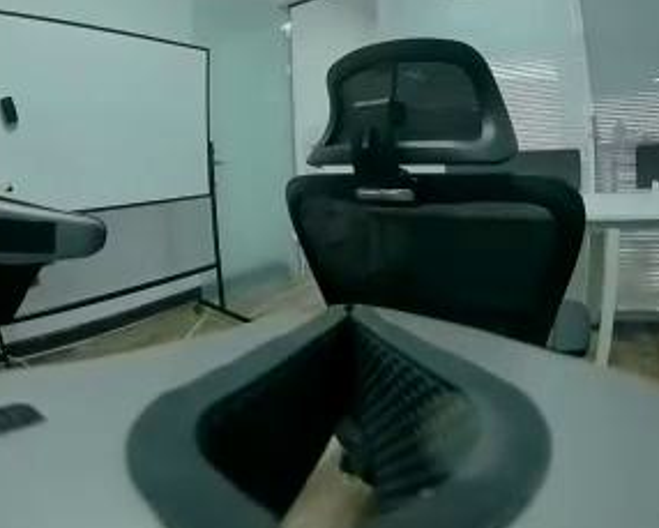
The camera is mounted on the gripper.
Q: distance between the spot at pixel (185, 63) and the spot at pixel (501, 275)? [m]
approximately 2.077 m

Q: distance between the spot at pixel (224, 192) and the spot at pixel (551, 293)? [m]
approximately 2.472 m

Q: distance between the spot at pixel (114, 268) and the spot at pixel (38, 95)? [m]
approximately 1.157 m

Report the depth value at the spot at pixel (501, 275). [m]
approximately 0.498 m

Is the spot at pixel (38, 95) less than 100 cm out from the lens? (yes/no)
no

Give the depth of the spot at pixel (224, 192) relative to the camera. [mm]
approximately 2603 mm

